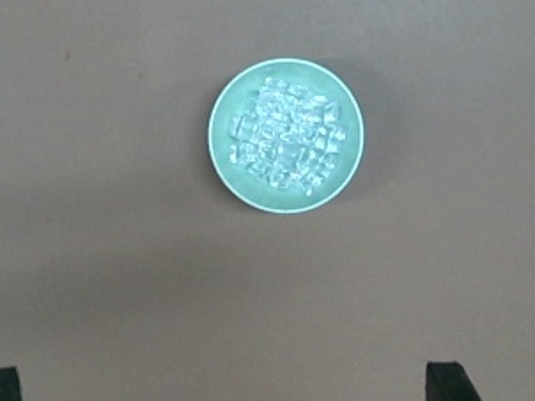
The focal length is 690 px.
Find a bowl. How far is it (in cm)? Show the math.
Pixel: (236, 102)
Endpoints: (209, 135), (364, 135)
Span in pixels = 364 - 209 = 155 px
Physical span ≈ 13.7 cm
Depth = focal length × physical span / span in pixels = 690 × 13.7 / 155 = 61.0 cm
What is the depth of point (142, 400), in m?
0.672
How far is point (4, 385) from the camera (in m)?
0.143
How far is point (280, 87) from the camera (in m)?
0.624
